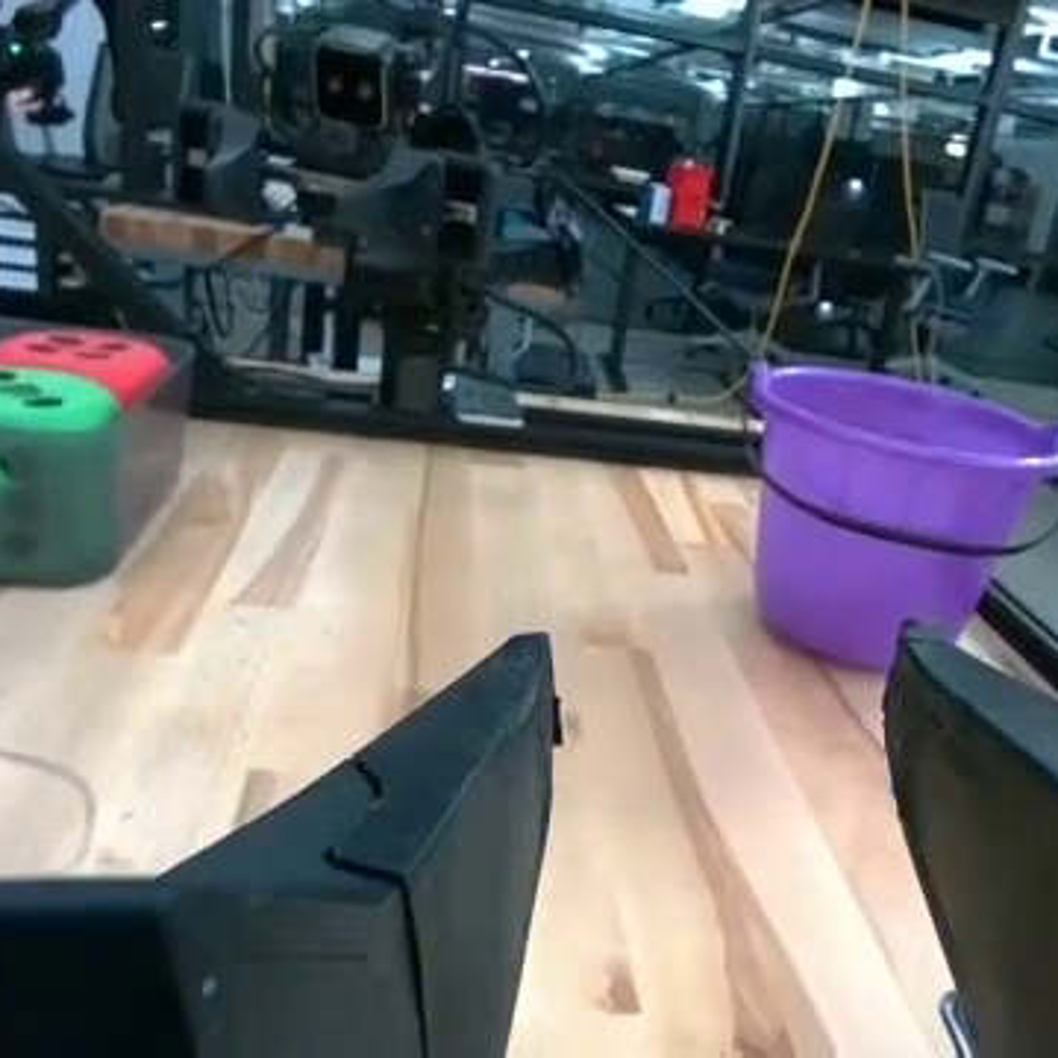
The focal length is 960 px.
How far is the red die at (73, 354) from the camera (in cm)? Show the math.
Actual size ≈ 8.5 cm
Edges: (13, 337), (160, 380)
Apparent size = √((160 - 13)² + (380 - 337)²) = 153 px
Distance from the camera = focal length × actual size / apparent size = 960 × 8.5 / 153 = 53.3 cm
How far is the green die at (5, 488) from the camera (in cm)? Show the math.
Actual size ≈ 10.2 cm
Edges: (5, 368), (5, 580)
Apparent size = 580 - 368 = 212 px
Distance from the camera = focal length × actual size / apparent size = 960 × 10.2 / 212 = 46.2 cm
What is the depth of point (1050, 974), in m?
0.072
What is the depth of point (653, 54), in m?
4.190
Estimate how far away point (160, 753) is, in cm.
35.8
